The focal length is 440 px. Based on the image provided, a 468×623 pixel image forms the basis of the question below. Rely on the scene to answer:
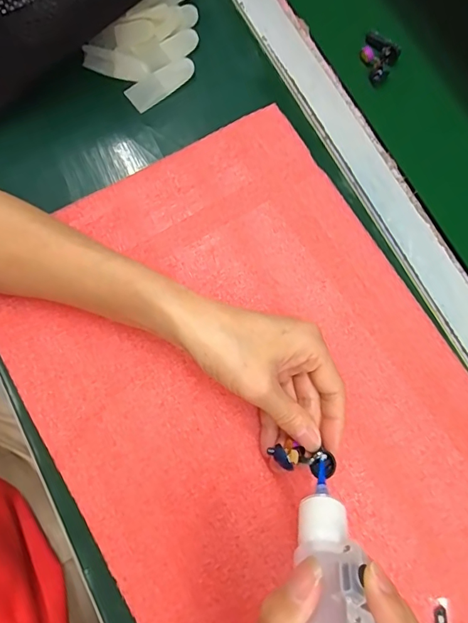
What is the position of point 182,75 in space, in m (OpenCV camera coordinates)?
(-0.041, -0.191, 0.359)

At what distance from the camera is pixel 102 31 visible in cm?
35.5

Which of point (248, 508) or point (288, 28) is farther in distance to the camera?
point (288, 28)

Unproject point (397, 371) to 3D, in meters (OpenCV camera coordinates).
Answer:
(0.113, 0.041, 0.306)

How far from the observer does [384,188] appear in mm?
348

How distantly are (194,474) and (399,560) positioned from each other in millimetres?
140

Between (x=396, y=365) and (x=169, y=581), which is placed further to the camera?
(x=396, y=365)

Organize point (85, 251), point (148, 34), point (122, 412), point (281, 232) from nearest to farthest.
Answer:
point (85, 251) → point (122, 412) → point (281, 232) → point (148, 34)

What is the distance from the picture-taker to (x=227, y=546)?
279mm

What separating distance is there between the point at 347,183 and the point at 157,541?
0.949 ft

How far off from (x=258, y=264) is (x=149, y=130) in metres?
0.145

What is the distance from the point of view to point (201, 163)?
33.8 cm

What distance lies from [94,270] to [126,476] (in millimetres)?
134

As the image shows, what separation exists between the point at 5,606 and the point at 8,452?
6.39 inches

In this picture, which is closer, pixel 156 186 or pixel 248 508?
pixel 248 508

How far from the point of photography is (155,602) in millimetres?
270

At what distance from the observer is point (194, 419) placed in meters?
0.295

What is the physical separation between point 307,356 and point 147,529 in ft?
0.491

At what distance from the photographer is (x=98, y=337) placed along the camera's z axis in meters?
0.306

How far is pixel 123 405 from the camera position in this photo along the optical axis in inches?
11.61

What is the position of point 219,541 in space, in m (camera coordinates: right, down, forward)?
(-0.009, 0.145, 0.279)

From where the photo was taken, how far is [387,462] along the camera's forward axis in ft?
0.959

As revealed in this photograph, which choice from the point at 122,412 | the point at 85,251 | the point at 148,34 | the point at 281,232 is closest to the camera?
the point at 85,251
